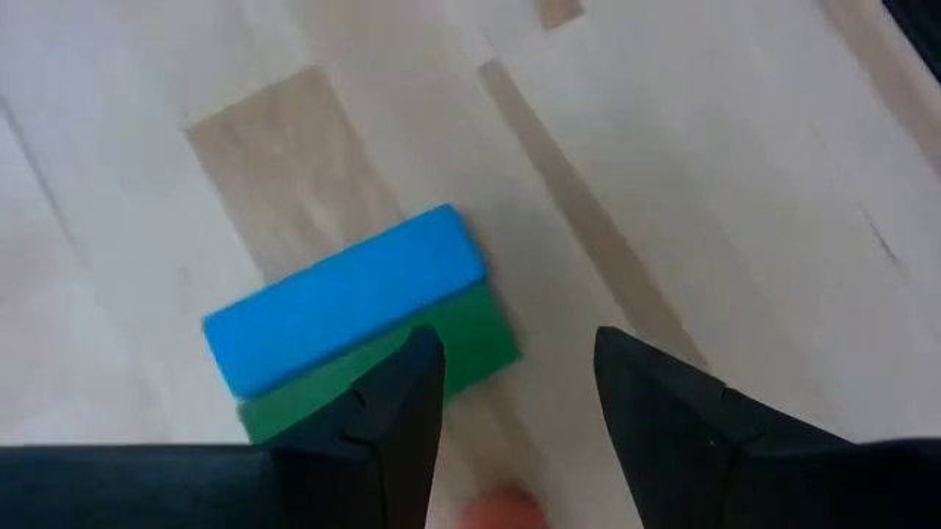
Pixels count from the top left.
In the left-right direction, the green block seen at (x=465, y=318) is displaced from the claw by 1.3 cm to the left.
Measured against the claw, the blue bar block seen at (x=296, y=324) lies left.
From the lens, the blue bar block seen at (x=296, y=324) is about 12.8 cm away.
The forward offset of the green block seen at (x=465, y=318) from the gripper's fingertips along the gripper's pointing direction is 2.3 cm.
